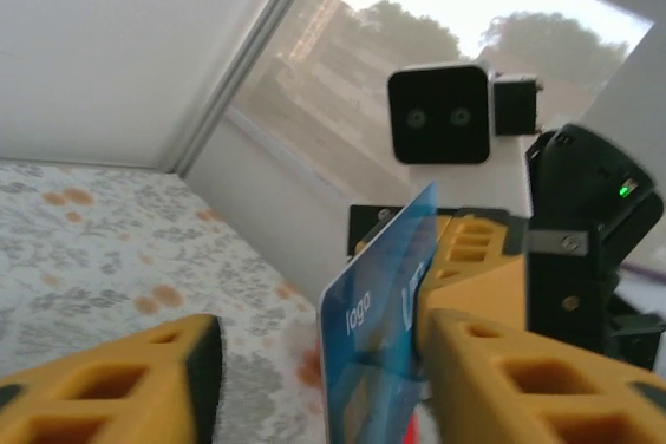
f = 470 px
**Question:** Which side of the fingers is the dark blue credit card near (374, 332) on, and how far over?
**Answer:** 1.1 centimeters to the right, approximately.

